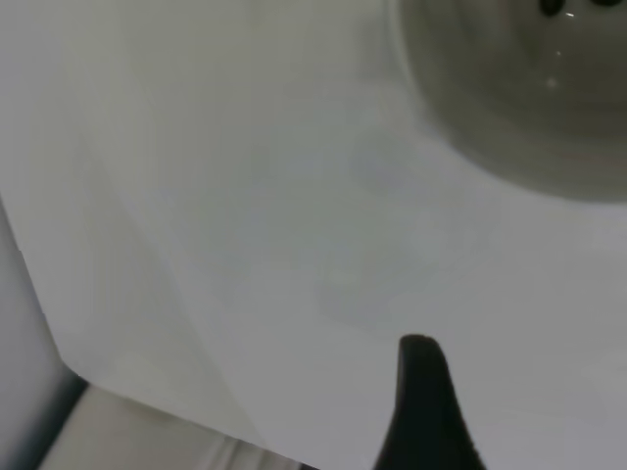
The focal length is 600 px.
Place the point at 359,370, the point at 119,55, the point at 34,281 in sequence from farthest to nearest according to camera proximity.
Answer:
the point at 34,281, the point at 359,370, the point at 119,55

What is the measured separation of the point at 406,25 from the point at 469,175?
0.056 metres

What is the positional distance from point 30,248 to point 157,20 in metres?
0.190

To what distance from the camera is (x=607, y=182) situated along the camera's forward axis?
0.195m

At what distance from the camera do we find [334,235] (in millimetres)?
251

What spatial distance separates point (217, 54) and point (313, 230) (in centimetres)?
8.1

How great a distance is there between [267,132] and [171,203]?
0.234ft

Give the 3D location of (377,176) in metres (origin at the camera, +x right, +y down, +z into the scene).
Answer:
(0.021, -0.024, 0.224)

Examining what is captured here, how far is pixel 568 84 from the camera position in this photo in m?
0.180

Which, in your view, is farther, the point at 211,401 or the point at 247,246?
the point at 211,401

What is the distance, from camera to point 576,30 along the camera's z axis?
170mm

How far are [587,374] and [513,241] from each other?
0.246 feet

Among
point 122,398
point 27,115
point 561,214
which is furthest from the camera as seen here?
point 122,398

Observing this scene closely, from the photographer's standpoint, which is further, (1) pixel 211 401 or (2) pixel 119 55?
(1) pixel 211 401

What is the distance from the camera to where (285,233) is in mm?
262

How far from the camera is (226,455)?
0.447 m

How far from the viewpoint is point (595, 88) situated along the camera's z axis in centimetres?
17.8

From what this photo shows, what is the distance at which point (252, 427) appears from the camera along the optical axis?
39.6cm

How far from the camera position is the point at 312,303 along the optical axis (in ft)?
0.936

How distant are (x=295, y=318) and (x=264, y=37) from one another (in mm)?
143

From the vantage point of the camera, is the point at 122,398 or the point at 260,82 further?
the point at 122,398

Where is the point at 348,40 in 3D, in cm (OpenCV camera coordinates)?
(0.9, -6.5, 19.4)

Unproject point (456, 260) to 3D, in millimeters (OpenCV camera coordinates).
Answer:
(53, 7, 236)
